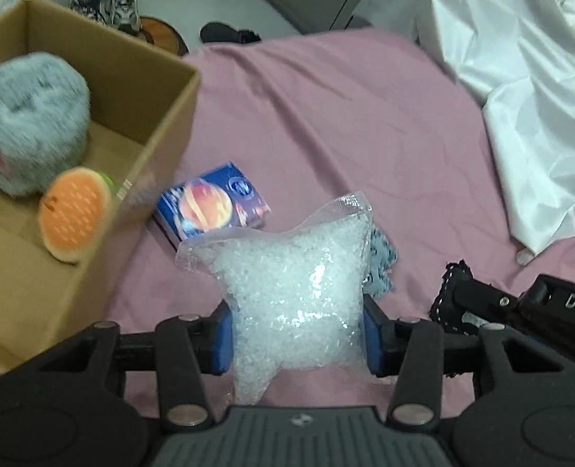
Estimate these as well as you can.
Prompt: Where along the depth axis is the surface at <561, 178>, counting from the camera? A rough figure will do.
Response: 511 millimeters

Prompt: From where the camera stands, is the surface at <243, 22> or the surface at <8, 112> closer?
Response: The surface at <8, 112>

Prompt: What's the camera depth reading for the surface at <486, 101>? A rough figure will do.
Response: 492 millimeters

